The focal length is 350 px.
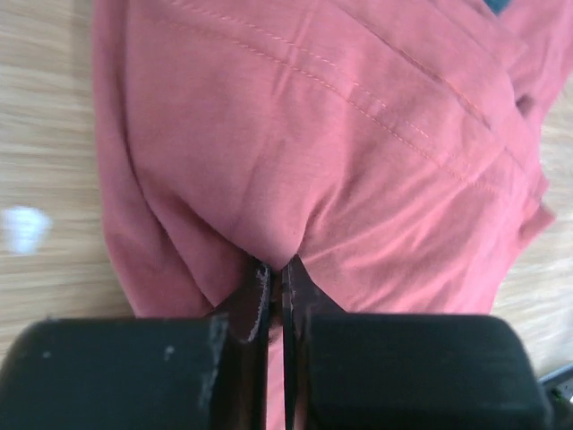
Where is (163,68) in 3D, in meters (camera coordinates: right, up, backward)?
(-0.037, 0.045, -0.105)

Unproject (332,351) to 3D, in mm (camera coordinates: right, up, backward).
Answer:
(4, -12, -32)

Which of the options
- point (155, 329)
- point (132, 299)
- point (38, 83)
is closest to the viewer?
point (155, 329)

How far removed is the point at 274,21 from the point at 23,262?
11.3 cm

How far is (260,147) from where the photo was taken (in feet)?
0.41

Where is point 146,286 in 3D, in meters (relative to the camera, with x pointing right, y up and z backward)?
(-0.050, -0.025, -0.124)

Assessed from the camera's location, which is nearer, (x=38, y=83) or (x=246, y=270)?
(x=38, y=83)

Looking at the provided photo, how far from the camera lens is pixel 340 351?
3.2 cm

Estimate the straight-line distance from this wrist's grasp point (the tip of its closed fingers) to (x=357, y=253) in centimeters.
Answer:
4.0

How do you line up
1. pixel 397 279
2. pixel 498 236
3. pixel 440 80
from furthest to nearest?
pixel 498 236, pixel 397 279, pixel 440 80

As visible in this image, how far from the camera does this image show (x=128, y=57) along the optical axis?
0.10 m

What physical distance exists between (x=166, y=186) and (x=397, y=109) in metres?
0.10

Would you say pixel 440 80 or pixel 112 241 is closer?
pixel 112 241

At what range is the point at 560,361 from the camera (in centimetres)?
44.5

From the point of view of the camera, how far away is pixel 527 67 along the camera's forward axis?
0.19 meters

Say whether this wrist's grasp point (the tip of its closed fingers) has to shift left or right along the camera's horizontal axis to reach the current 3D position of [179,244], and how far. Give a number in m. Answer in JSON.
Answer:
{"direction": "left", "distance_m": 0.035}

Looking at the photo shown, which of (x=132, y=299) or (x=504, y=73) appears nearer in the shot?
(x=132, y=299)

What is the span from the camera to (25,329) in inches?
4.67

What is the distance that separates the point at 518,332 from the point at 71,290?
38.1 centimetres

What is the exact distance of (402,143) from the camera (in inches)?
6.28

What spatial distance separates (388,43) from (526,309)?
305 mm

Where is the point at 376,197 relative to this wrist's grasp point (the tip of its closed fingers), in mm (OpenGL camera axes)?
(44, 27, -11)

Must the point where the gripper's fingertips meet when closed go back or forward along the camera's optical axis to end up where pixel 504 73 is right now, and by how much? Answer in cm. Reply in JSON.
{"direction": "forward", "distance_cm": 2.8}

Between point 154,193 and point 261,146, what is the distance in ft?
0.13

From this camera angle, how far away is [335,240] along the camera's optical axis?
0.510ft

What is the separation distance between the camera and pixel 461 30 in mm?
157

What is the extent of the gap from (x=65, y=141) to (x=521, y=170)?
0.24 metres
